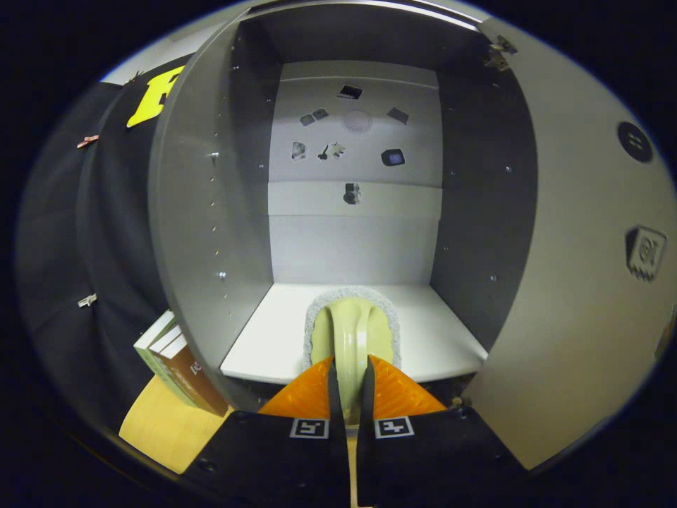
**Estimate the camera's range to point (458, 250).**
0.373 meters

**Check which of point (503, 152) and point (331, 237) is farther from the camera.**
point (331, 237)

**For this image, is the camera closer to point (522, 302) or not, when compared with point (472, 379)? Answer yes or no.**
yes

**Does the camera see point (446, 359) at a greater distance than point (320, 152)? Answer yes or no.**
no

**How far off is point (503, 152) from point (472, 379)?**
0.359 meters

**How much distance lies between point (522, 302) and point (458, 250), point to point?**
0.205 meters

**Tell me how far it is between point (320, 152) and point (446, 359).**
0.457 meters

